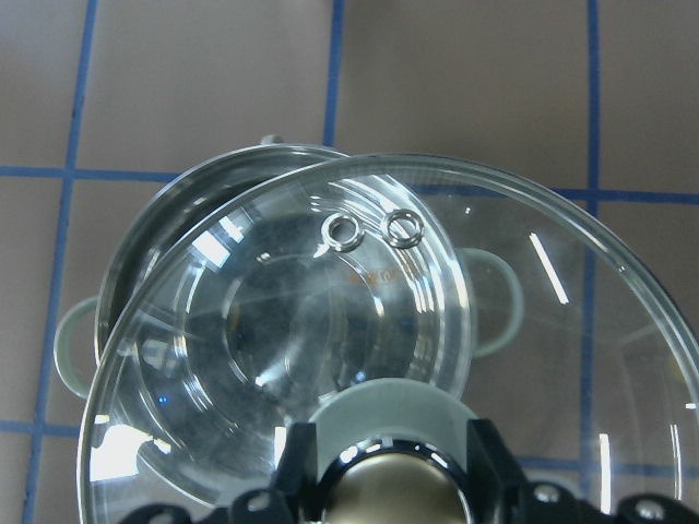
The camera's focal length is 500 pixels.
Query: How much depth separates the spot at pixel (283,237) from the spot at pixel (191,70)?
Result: roughly 9.8in
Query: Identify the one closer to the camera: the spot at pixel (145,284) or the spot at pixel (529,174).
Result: the spot at pixel (145,284)
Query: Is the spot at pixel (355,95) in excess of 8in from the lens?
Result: yep
